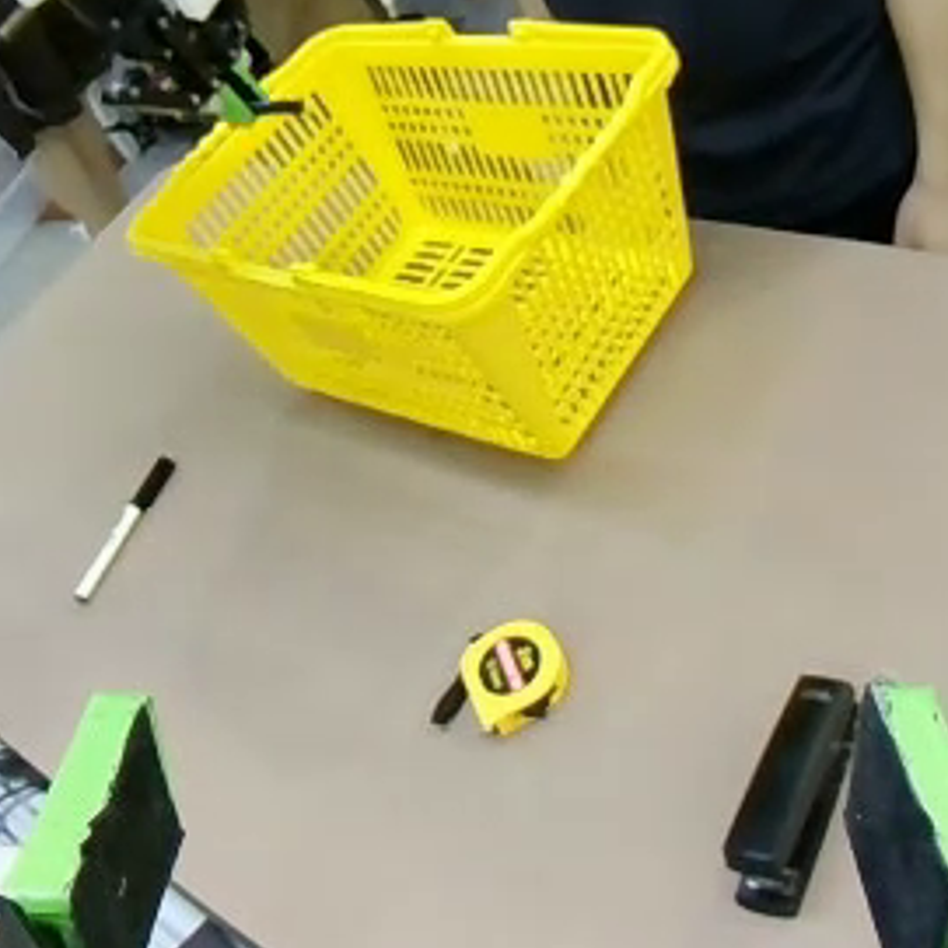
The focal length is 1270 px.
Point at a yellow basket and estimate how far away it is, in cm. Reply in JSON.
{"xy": [428, 299], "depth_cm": 70.0}
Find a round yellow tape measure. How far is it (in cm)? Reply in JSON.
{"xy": [512, 676], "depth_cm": 70.4}
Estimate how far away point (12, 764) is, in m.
1.011
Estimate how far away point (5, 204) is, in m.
3.412
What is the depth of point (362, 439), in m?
0.923
